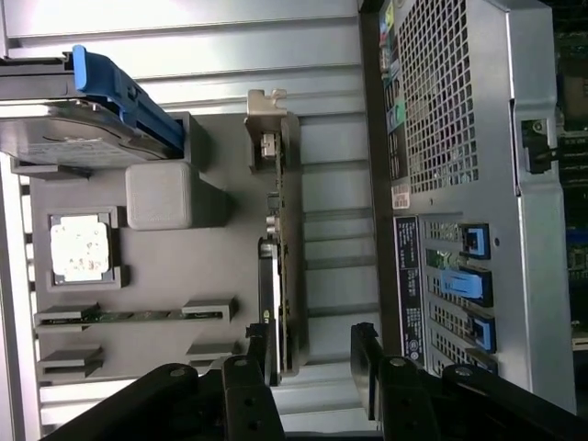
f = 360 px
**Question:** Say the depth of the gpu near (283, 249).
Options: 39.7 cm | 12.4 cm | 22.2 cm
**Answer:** 22.2 cm

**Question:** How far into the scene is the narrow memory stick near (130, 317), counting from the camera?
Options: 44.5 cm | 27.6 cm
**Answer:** 27.6 cm

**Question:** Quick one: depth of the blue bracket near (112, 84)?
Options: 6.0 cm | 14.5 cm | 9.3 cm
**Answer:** 14.5 cm

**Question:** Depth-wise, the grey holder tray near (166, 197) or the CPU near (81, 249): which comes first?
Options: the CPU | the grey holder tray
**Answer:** the grey holder tray

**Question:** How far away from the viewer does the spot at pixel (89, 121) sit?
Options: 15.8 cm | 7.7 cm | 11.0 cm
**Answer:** 15.8 cm

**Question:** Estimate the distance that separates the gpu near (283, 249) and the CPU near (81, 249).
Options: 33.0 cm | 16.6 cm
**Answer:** 16.6 cm

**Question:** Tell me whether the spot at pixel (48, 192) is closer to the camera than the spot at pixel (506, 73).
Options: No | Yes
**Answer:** No

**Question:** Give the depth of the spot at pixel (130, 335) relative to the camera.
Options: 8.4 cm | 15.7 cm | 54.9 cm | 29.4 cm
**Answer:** 29.4 cm

